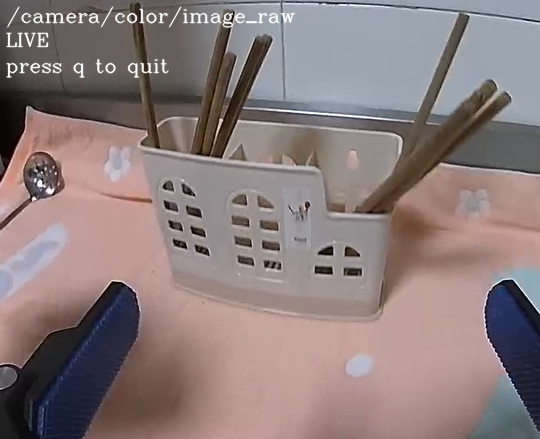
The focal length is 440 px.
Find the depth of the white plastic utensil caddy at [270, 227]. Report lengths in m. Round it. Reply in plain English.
About 0.32 meters from the camera.
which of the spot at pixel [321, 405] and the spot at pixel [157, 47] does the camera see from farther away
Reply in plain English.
It would be the spot at pixel [157, 47].
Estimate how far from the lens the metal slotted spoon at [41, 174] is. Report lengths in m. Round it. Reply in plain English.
The metal slotted spoon at [41, 174] sits about 0.54 meters away.
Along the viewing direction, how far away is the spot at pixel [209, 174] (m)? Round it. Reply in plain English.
0.31 meters, roughly.
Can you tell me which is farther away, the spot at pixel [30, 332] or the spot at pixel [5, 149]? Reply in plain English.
the spot at pixel [5, 149]
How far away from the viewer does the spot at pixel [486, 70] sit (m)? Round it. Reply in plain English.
I'd say 0.37 meters.
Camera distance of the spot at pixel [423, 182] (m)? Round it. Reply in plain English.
Its depth is about 0.42 meters.
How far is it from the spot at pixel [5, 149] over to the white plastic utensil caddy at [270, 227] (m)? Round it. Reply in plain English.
0.52 meters
